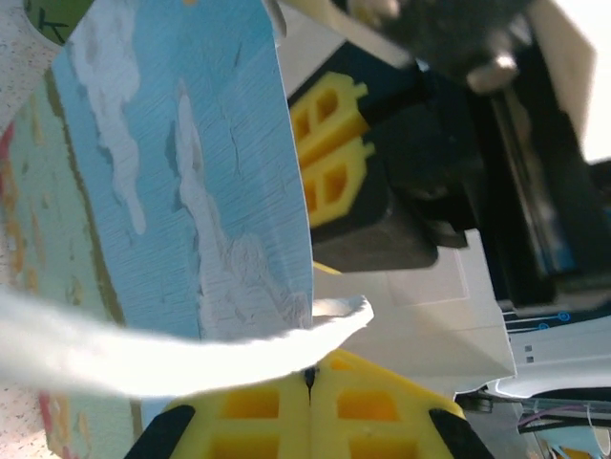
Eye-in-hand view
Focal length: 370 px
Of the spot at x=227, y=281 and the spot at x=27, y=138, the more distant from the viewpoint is the spot at x=27, y=138.
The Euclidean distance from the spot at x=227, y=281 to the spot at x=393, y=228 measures six centimetres.
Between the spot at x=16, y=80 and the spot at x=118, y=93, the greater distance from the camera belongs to the spot at x=16, y=80.
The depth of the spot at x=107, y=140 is seventeen centimetres.
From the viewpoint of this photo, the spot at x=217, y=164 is eleven centimetres away.
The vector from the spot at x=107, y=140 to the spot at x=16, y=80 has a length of twenty-four centimetres.
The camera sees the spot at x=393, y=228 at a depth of nine centimetres.
